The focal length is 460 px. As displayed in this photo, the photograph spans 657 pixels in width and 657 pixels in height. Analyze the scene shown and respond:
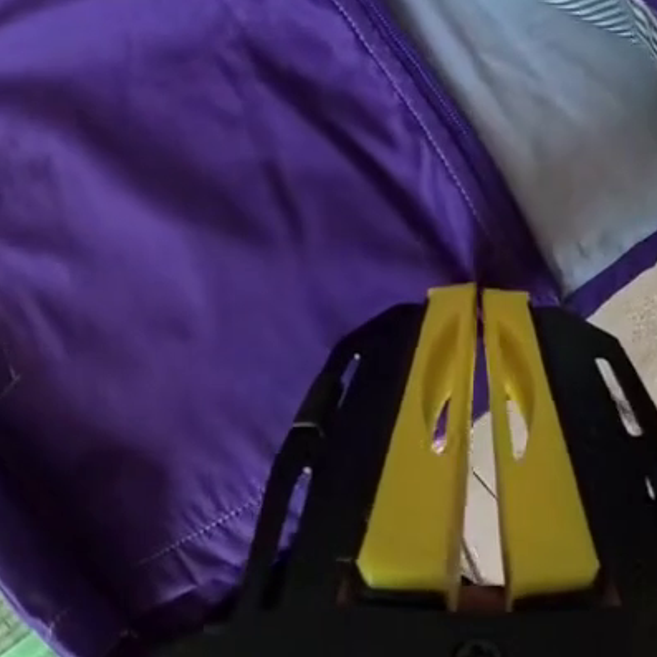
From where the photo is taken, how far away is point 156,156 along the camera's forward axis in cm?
14.7

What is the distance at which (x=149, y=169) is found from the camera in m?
0.148

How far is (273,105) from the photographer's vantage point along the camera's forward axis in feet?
0.465

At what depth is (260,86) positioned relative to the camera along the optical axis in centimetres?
14.3
